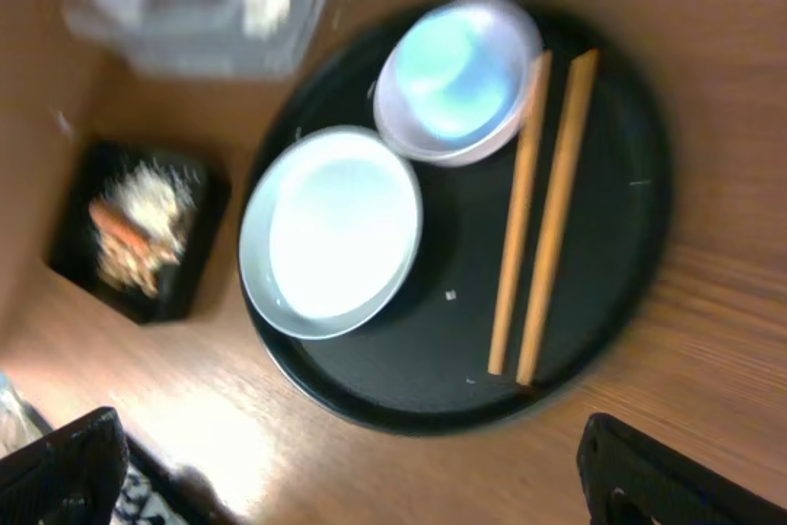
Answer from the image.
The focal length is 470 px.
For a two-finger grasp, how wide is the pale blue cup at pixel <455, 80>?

68 mm

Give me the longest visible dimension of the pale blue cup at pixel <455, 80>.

98 mm

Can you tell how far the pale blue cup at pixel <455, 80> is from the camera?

352 mm

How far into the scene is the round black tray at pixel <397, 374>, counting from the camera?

376 mm

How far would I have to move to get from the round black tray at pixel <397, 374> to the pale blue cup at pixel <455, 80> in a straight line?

229 mm

